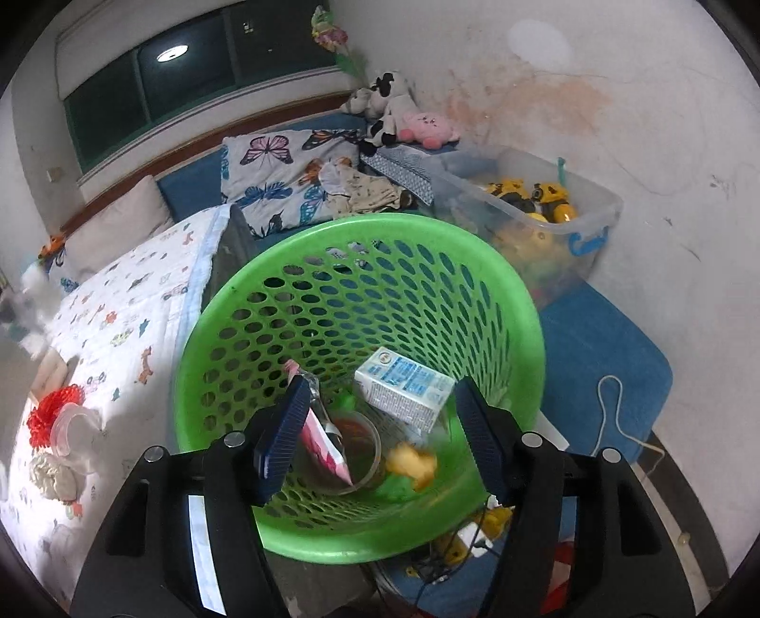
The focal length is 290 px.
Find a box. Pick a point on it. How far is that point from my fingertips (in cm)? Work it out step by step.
Where the fingertips would meet: at (384, 387), depth ~ 12.9 cm
Box: at (410, 391), depth ~ 31.2 cm
Forward = object depth - fingertip depth = 31.2 - 12.9 = 18.3 cm
Right of the fingertips ~ 3.0 cm
Down from the fingertips ~ 5.6 cm
Straight-line distance = sqrt(forward**2 + right**2 + down**2) = sqrt(18.3**2 + 3.0**2 + 5.6**2) = 19.4 cm
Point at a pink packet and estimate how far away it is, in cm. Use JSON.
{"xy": [315, 439], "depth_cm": 22.7}
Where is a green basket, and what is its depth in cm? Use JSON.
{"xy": [413, 284], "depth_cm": 28.9}
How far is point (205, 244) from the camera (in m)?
0.390
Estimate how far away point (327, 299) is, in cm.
31.6
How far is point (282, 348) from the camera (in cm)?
30.9
